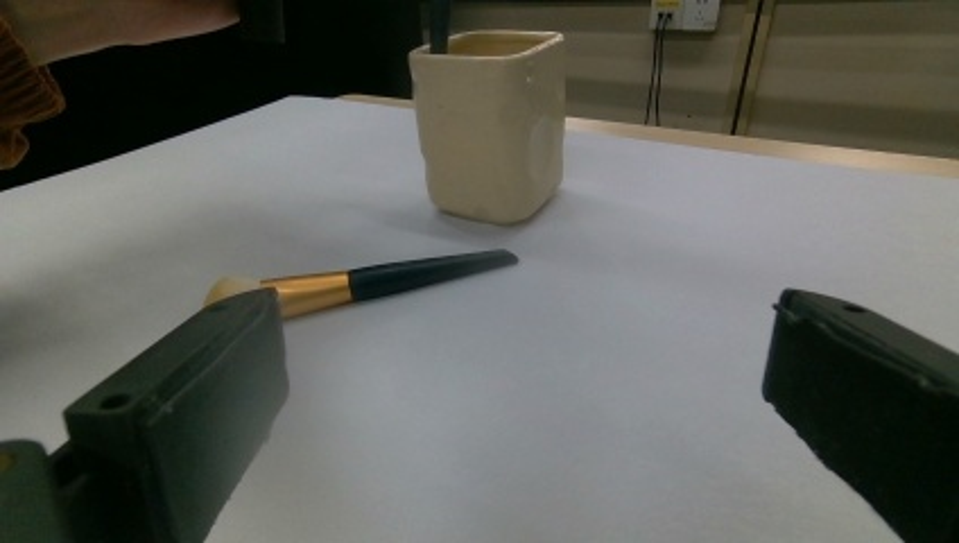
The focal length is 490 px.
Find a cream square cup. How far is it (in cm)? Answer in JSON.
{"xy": [491, 84], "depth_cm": 27.5}
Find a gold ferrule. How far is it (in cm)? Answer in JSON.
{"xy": [310, 292], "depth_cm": 26.3}
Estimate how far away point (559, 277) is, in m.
0.281
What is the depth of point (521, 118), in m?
0.288
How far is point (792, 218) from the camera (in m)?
0.312
